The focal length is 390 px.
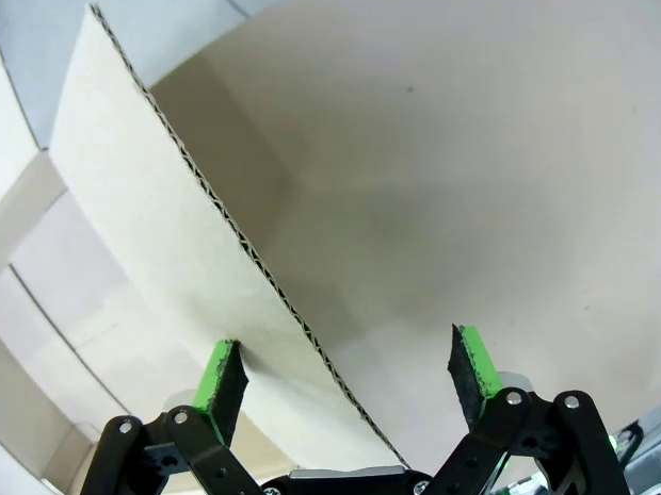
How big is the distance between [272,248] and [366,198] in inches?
3.15

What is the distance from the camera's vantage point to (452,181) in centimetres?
26.7

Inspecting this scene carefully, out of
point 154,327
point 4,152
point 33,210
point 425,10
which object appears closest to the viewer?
point 4,152

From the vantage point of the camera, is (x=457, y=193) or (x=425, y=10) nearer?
(x=425, y=10)

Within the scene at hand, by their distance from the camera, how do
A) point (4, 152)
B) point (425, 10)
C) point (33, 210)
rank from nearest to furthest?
point (4, 152) → point (425, 10) → point (33, 210)

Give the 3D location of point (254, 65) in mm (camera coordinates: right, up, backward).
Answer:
(-51, 123, -240)

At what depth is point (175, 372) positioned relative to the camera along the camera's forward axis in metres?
0.338

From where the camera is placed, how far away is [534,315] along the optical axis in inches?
12.19

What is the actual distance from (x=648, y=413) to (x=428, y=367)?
1.227ft

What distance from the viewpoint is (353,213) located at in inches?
11.01

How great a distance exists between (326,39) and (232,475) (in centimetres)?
24.6

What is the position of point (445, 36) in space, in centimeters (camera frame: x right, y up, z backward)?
(7.6, 14.2, -22.7)

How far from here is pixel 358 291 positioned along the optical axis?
305 millimetres

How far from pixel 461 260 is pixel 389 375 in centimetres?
12.5

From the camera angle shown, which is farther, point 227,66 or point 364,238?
point 364,238

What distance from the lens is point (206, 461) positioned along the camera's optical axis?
3.24 inches

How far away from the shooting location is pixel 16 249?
0.972 ft

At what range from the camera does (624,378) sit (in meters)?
0.343

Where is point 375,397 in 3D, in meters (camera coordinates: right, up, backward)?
(0.043, -0.142, -0.349)

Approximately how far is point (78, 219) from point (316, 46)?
0.235m

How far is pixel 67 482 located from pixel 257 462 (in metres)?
0.252

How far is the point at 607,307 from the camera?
30.4 cm
